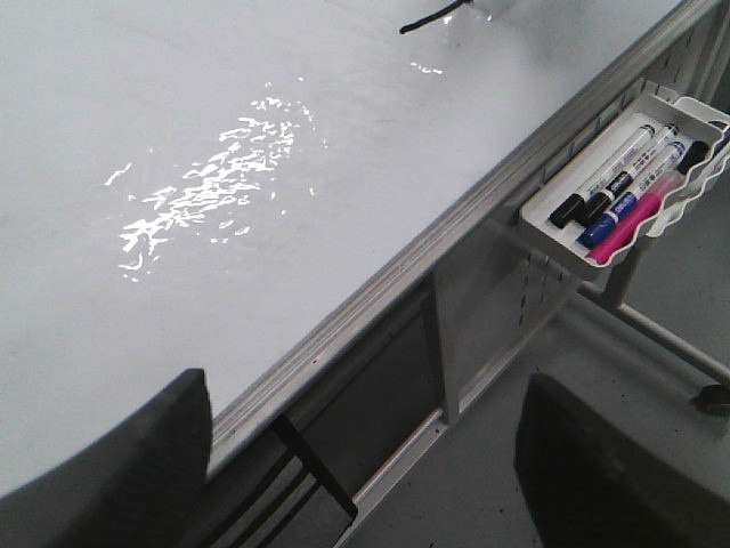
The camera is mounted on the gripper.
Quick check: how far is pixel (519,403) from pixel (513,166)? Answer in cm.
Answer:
85.8 centimeters
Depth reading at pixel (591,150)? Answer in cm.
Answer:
51.9 centimeters
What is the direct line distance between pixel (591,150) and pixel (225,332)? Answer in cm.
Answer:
39.6 centimeters
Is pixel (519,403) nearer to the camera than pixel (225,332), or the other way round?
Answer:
pixel (225,332)
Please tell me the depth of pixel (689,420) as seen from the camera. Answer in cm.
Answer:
102.5 centimeters
